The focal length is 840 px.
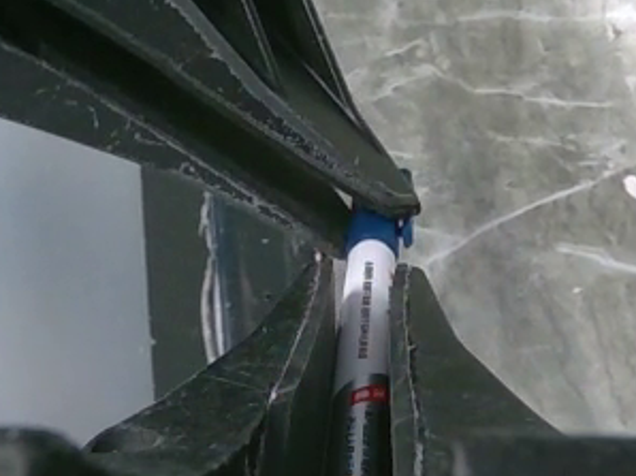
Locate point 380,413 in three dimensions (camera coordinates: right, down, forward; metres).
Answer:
(0.009, 0.025, 0.122)

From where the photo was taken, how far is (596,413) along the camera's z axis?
0.852 feet

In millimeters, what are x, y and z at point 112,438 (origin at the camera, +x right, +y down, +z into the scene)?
(-19, 19, 81)

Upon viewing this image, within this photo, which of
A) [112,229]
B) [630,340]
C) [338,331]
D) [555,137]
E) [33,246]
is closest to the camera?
[338,331]

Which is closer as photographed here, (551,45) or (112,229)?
(551,45)

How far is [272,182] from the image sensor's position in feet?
0.588

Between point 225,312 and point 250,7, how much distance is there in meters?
0.223

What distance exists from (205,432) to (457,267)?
229mm

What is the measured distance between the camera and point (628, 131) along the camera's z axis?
0.854 feet

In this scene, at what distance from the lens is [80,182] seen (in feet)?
1.601

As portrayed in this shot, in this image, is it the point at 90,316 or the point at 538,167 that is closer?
the point at 538,167

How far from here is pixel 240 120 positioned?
167 mm

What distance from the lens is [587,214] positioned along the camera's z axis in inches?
10.54

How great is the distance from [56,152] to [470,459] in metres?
0.506

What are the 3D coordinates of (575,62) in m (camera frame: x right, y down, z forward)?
(0.087, -0.059, 0.276)

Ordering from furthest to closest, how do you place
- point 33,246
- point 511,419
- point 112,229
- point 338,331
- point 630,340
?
1. point 33,246
2. point 112,229
3. point 630,340
4. point 338,331
5. point 511,419

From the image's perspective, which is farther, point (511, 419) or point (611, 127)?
point (611, 127)

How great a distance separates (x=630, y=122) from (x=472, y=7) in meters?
0.081

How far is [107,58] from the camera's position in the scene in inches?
6.71

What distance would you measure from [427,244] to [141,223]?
0.182 meters

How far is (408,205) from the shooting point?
0.581ft

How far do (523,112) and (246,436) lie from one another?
233mm

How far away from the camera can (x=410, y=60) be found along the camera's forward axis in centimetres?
32.8
